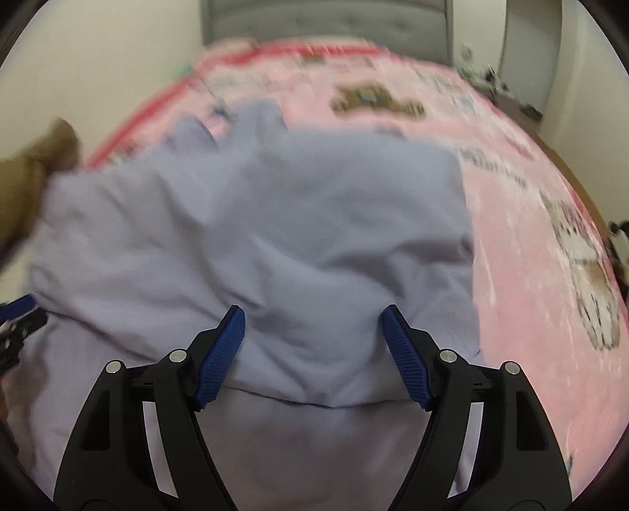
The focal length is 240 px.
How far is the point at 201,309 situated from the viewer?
0.414 feet

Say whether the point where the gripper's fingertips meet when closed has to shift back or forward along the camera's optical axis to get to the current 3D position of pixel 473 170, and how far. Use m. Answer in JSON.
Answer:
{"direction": "forward", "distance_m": 0.141}

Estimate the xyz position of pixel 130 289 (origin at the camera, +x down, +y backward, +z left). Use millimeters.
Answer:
(25, -120, 116)

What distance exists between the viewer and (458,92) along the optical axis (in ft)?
1.729

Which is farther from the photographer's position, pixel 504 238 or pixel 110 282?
pixel 504 238

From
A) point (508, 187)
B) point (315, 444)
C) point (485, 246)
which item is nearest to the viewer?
point (315, 444)

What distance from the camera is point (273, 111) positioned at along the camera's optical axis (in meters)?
0.263

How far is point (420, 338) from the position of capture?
8.4 cm

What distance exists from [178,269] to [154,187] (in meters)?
0.063

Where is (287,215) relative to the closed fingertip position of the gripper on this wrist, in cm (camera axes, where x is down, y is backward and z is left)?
(-5.5, -0.2, 1.5)

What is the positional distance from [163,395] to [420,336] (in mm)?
94

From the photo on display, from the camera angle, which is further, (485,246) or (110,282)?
(485,246)

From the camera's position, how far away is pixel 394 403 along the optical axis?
107 mm

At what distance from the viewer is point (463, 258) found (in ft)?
0.428

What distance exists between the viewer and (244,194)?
0.134 meters

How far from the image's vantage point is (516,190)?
253mm

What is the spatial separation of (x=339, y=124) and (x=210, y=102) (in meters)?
0.385

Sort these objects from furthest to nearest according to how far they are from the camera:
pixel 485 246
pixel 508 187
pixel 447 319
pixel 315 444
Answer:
pixel 508 187, pixel 485 246, pixel 447 319, pixel 315 444

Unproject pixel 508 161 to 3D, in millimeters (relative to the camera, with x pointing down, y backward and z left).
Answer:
(-154, -301, -343)

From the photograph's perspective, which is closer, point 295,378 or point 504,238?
point 295,378

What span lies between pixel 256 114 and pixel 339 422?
12.14 inches

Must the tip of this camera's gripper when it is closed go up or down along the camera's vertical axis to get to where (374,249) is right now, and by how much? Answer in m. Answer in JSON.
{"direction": "up", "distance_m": 0.036}

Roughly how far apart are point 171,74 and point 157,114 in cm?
74.2

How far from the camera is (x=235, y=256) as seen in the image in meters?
0.127

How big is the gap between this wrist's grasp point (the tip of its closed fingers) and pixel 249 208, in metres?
0.070

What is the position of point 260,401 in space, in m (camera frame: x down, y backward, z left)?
(0.081, -0.109, 0.028)

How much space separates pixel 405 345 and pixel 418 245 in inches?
2.42
